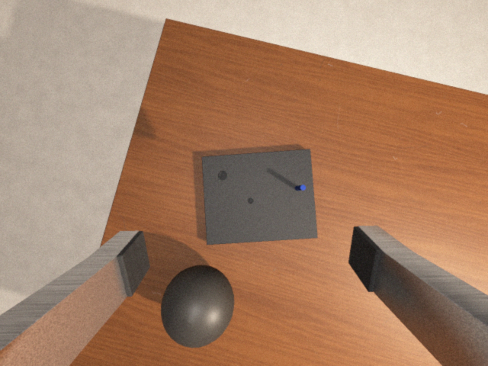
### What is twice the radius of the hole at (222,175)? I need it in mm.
10

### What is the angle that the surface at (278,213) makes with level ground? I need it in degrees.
0

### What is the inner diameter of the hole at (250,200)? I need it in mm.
6

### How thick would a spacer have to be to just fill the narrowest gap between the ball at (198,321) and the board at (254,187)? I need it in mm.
20

